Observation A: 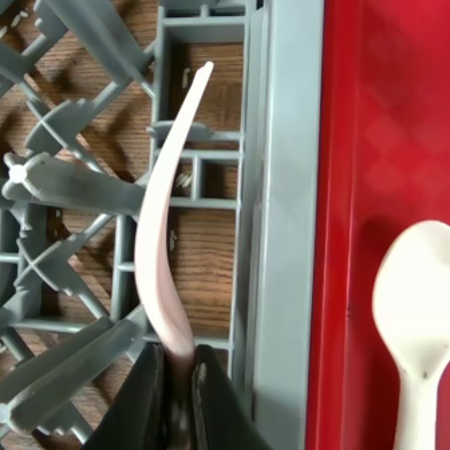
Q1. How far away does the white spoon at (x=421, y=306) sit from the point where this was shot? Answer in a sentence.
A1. Measured from the camera, the white spoon at (x=421, y=306) is 15.9 cm away.

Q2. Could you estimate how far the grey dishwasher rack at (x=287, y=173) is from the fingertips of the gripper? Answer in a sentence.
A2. The grey dishwasher rack at (x=287, y=173) lies roughly 4.8 cm from the fingertips.

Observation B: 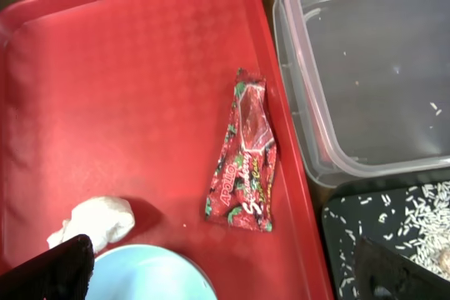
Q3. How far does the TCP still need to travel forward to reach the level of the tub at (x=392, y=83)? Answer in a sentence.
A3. Projected onto the approach axis, the distance from the fingertips to the tub at (x=392, y=83) comes to 16.1 cm.

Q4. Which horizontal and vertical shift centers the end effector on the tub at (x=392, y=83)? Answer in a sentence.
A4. Getting the TCP in line with the tub at (x=392, y=83) takes 14.4 cm right and 2.7 cm up.

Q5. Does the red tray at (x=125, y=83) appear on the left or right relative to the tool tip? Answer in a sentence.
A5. In this image, the red tray at (x=125, y=83) sits on the gripper's left.

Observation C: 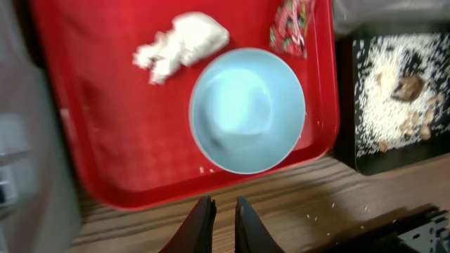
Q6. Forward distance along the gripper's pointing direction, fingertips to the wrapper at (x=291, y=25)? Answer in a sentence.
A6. Along where the gripper points, the separation between its tips and the wrapper at (x=291, y=25) is 22.0 cm.

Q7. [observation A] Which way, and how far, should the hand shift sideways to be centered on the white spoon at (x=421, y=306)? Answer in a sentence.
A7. The sideways correction needed to align the end effector with the white spoon at (x=421, y=306) is 8.9 cm right.

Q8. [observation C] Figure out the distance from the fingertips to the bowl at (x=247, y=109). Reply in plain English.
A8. Straight-line range from the fingertips to the bowl at (x=247, y=109): 17.9 cm.

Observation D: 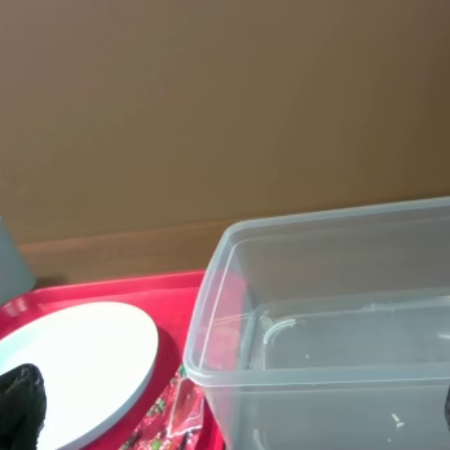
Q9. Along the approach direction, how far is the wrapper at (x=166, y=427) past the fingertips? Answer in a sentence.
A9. Measured along the approach axis, the fingertips are short of the wrapper at (x=166, y=427) by 13.9 cm.

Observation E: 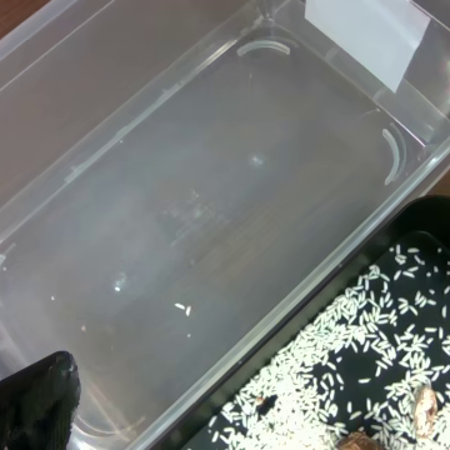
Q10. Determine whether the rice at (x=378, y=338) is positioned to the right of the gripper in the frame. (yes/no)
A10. Yes

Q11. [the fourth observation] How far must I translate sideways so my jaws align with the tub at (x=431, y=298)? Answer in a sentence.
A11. With respect to the gripper tips, the lateral displacement of the tub at (x=431, y=298) is 16.4 cm right.

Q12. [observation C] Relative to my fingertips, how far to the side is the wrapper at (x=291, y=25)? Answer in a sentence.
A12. Taken left-right from the claw, the wrapper at (x=291, y=25) is located 7.8 cm right.

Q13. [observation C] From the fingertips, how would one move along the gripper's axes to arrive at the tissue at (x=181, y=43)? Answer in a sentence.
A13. Along the gripper's own axes, the tissue at (x=181, y=43) is offset from the fingertips by 3.9 cm left, 5.0 cm up and 14.8 cm forward.

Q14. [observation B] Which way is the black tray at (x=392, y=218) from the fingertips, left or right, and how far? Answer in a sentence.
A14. Measured sideways from the fingers, the position of the black tray at (x=392, y=218) is 13.3 cm right.

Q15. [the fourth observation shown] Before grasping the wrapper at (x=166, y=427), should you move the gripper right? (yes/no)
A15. No

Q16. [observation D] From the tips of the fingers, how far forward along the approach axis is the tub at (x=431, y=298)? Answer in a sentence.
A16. Measured along the approach axis, the fingertips are short of the tub at (x=431, y=298) by 24.5 cm.

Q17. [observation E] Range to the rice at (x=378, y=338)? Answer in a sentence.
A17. From where the picture was taken, the rice at (x=378, y=338) is about 23.8 cm away.

